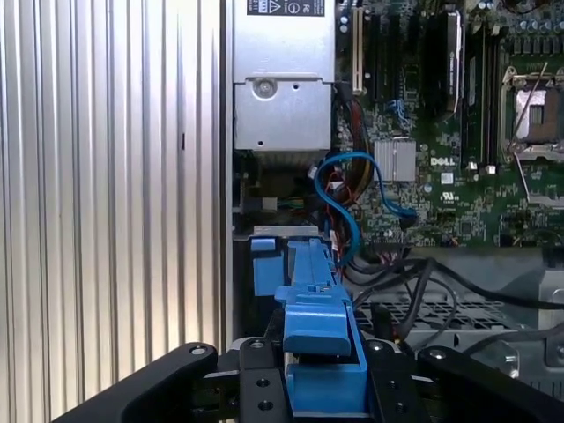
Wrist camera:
- Please tell me the depth of the blue bracket at (x=317, y=338) as seen from the camera.
- 4.2 inches
- What depth would a depth sensor at the camera report for the spot at (x=201, y=249)?
- 15.5 inches
- How far off is the spot at (x=125, y=331) from whoever took this picture?
- 15.4 inches
- how far away is the spot at (x=241, y=153) from the camera in this shot
- 9.5 inches
- Find the depth of the spot at (x=480, y=249).
- 15.3 inches
